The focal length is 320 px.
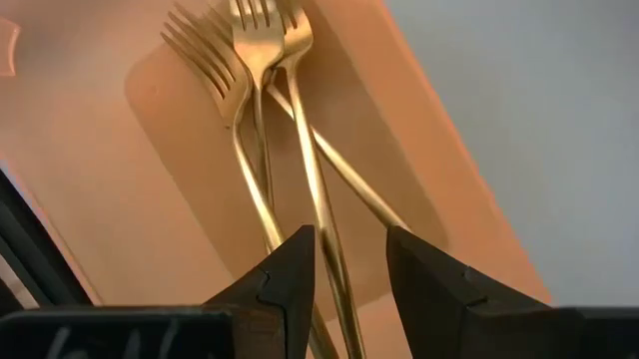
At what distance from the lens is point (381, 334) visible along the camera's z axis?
0.162 m

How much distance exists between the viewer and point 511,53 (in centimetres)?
14.2

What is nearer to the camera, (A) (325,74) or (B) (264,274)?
(B) (264,274)

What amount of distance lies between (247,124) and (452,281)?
0.374 feet

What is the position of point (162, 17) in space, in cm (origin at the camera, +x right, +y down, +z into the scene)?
(-7.8, -8.0, 15.6)

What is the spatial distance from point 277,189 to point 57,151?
12.0 centimetres

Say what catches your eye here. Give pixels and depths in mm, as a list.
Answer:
- gold forks (262, 131): 146 mm

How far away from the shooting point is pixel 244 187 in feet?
0.530

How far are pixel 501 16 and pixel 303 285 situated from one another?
144mm

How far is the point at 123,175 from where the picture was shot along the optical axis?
16.7 cm

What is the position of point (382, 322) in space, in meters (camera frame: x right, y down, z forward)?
(0.030, 0.070, 0.161)

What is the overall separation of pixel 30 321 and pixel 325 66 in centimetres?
13.9

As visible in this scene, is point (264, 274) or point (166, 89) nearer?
point (264, 274)

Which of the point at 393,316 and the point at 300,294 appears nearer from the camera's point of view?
the point at 300,294

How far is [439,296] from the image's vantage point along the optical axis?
0.224 feet

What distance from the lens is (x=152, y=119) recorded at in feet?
0.532

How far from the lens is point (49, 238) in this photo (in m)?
0.168

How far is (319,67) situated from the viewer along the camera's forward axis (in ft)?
0.495
